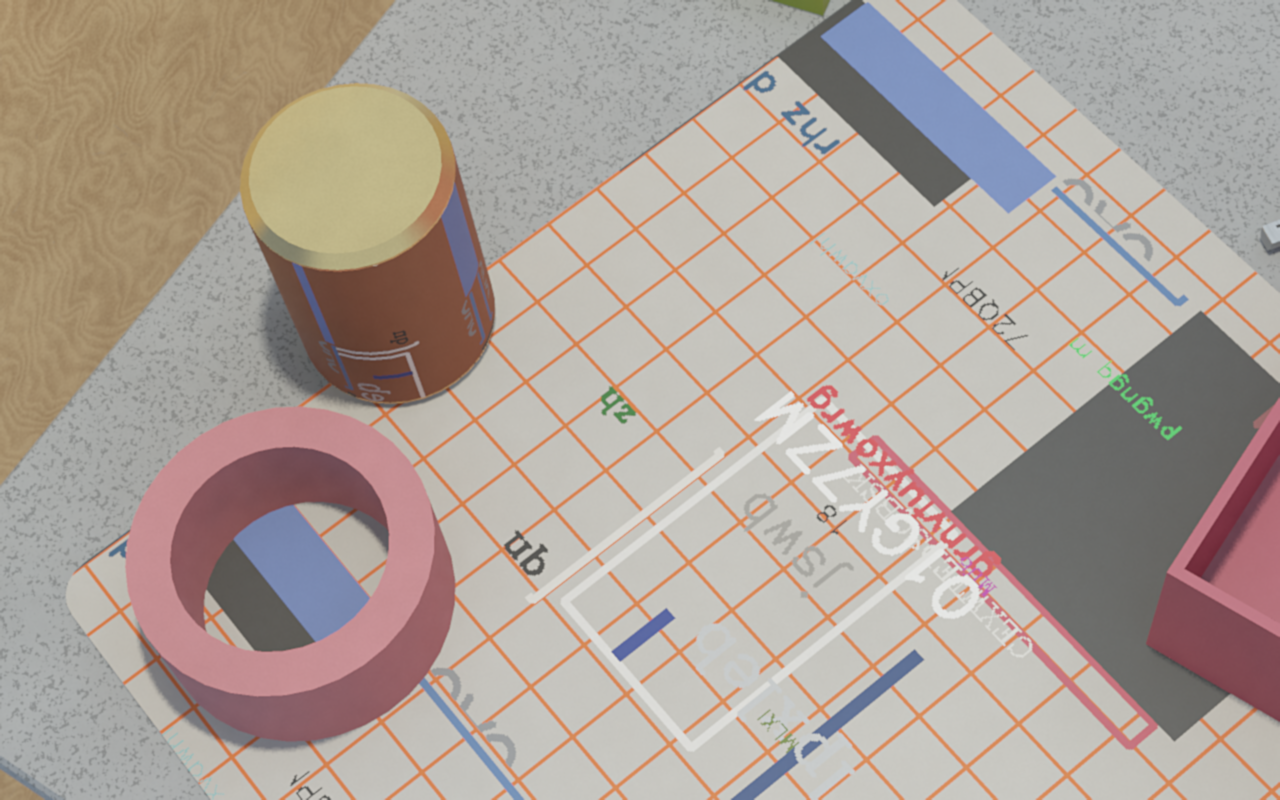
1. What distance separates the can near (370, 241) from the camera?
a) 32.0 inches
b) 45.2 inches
a) 32.0 inches
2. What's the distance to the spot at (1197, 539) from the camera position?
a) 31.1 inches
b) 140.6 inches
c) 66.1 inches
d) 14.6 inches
a) 31.1 inches
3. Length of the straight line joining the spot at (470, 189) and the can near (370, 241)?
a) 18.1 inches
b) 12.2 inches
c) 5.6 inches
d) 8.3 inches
c) 5.6 inches
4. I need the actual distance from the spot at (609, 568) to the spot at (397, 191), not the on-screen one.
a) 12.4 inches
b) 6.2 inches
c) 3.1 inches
b) 6.2 inches
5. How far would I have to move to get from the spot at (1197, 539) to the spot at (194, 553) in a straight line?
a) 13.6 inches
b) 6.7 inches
a) 13.6 inches
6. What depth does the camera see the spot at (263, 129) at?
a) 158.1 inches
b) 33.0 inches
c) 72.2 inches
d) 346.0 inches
b) 33.0 inches
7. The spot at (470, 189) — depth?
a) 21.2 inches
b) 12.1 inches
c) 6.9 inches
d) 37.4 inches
d) 37.4 inches
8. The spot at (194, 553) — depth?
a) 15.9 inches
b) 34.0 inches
b) 34.0 inches
